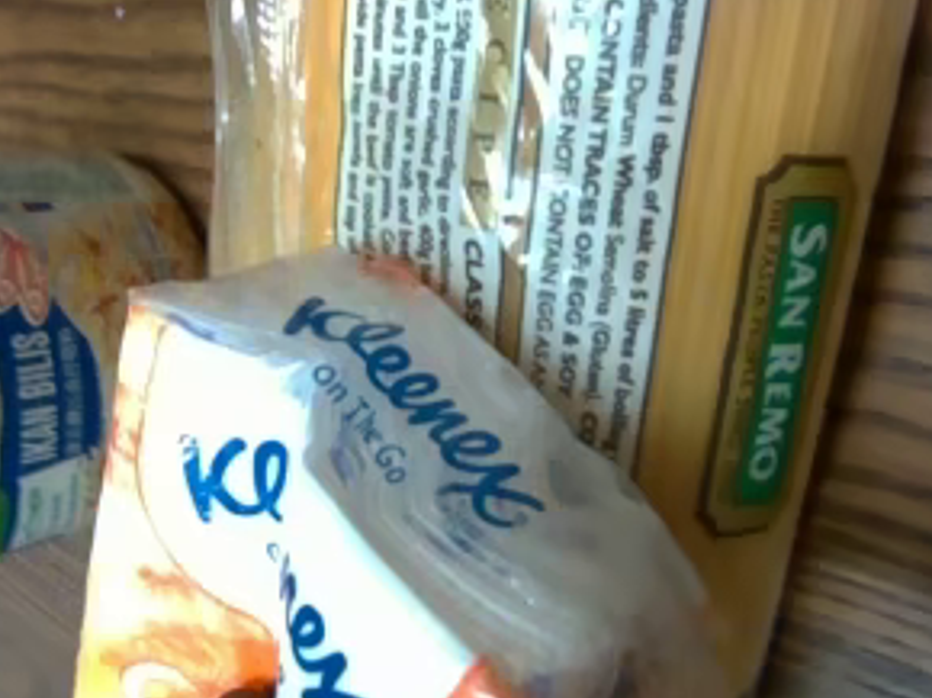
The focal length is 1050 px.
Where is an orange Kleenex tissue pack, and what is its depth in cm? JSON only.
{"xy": [377, 548], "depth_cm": 7.4}
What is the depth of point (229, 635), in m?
0.089
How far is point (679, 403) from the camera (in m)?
0.088
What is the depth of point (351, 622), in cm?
7.5
